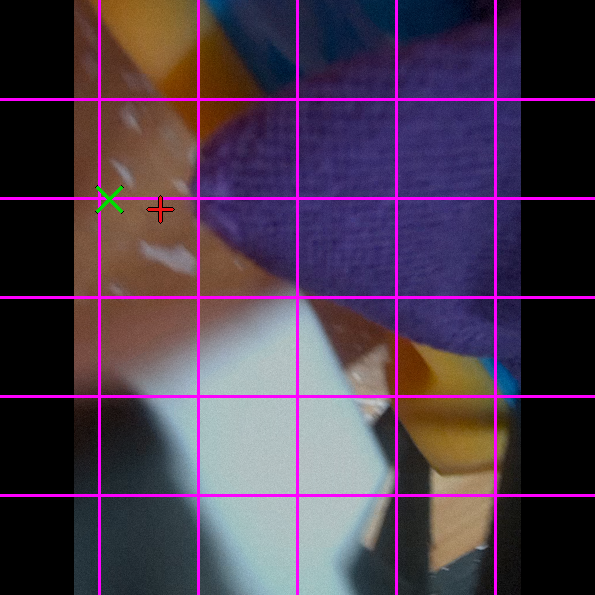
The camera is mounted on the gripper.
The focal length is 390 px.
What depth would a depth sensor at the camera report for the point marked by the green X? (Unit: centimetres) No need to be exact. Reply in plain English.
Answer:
Seen from the camera, the point marked by the green X lies at a depth of 14 centimeters.
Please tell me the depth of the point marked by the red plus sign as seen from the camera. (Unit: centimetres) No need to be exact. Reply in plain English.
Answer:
The camera is separated from the point marked by the red plus sign by 15 centimeters.
